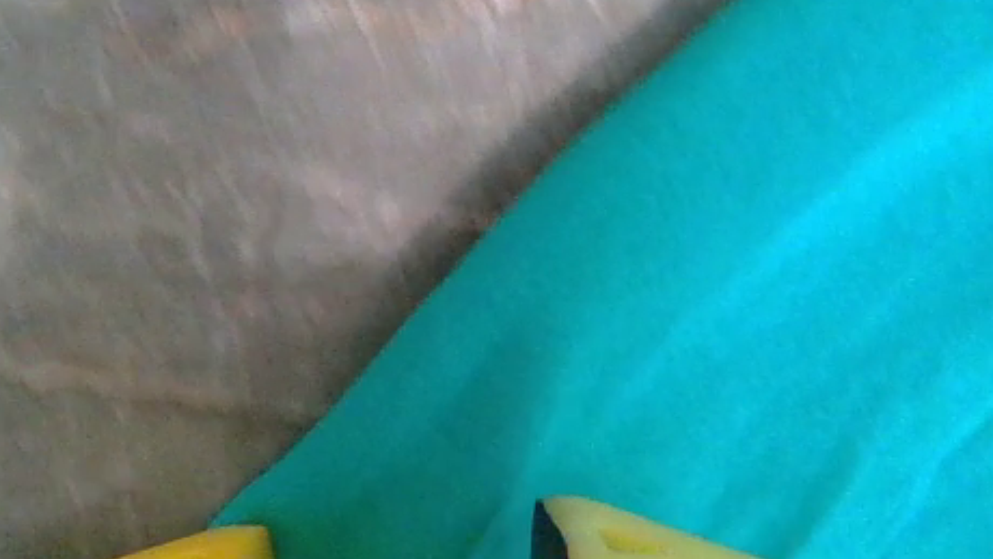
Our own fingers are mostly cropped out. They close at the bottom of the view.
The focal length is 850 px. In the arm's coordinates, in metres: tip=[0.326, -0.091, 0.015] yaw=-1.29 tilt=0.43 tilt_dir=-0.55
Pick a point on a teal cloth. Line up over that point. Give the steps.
Teal cloth: at (778, 318)
Spot straight below the gripper: (397, 542)
Offset right in the image ≈ 0.046 m
Offset up in the image ≈ 0.021 m
Image right, in the arm's axes = (cos(yaw), sin(yaw)) = (cos(-1.29), sin(-1.29)) = (0.277, -0.961)
Image up, in the arm's axes = (-sin(yaw), cos(yaw)) = (0.961, 0.277)
Move = offset right * image right + offset up * image up = 0.046 * (0.277, -0.961) + 0.021 * (0.961, 0.277) = (0.033, -0.038) m
New position = tip + move = (0.326, -0.091) + (0.033, -0.038) = (0.359, -0.129) m
Distance to move = sqrt(0.033^2 + (-0.038)^2) = 0.050 m
Lined up before the move (within 0.02 m)? 0.050 >= 0.02, so no
